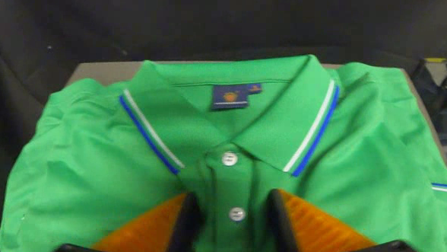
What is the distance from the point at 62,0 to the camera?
19.89 inches

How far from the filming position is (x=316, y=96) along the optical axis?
0.566 feet

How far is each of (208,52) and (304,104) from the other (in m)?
0.587

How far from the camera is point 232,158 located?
15.4 centimetres

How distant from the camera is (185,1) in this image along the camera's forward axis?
1.814ft

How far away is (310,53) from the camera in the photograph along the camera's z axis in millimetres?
696

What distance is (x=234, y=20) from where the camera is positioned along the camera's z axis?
60.6 cm

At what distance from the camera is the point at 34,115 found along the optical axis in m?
0.799

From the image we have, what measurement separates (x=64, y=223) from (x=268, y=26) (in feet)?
2.177

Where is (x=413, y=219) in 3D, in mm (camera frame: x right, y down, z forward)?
(129, 80, 123)

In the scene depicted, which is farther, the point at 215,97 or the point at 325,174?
the point at 215,97

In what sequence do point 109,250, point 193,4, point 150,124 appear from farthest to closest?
point 193,4
point 150,124
point 109,250

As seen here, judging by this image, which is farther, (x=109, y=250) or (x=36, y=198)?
(x=36, y=198)

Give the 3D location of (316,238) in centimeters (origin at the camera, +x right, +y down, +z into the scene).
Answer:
(3.8, 5.5, 9.0)

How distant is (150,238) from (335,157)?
0.412 ft

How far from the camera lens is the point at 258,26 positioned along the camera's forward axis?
621mm

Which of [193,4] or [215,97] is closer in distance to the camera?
[215,97]

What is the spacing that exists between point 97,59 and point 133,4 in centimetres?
27.2

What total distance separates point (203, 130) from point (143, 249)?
97 mm

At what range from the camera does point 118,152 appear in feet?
0.556

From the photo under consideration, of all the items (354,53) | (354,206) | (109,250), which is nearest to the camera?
(109,250)

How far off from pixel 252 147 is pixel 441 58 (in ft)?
3.326

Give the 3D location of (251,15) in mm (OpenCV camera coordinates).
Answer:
(71, -329, 590)
